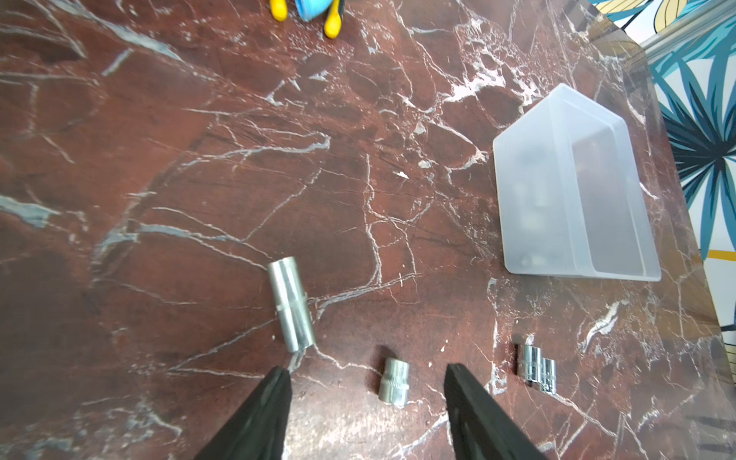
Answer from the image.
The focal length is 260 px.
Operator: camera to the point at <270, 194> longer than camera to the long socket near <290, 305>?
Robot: yes
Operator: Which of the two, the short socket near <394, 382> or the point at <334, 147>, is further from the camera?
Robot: the point at <334, 147>
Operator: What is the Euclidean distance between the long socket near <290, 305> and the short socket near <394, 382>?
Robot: 0.079 meters
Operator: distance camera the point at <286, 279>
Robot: 0.144 meters
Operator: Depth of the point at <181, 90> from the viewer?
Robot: 0.153 meters
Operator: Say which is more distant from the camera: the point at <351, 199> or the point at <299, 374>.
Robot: the point at <351, 199>
